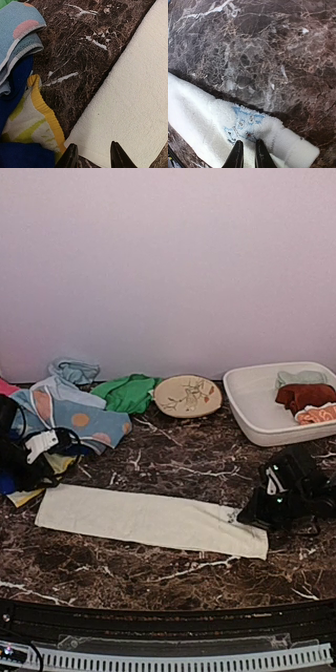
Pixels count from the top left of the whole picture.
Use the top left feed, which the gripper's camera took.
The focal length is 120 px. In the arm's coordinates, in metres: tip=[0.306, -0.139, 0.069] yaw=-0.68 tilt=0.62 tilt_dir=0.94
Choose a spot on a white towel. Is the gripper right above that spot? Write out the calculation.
White towel: pixel (150, 91)
Going straight down, the gripper lands at: (95, 135)
Gap right in the picture ≈ 0.077 m
Gap up in the picture ≈ 0.054 m
Picture right, in the arm's axes = (cos(yaw), sin(yaw)) = (cos(-0.68), sin(-0.68)) = (0.778, -0.629)
Picture up, in the arm's axes = (-sin(yaw), cos(yaw)) = (0.629, 0.778)
Move = gap right · picture right + gap up · picture up = 0.077 · (0.778, -0.629) + 0.054 · (0.629, 0.778) = (0.094, -0.006) m
Target = tip + move = (0.306, -0.139) + (0.094, -0.006) = (0.400, -0.145) m
Length of the move = √(0.094² + (-0.006)²) = 0.094 m
Lined up (within 0.02 m)? 0.094 ≥ 0.02, so no
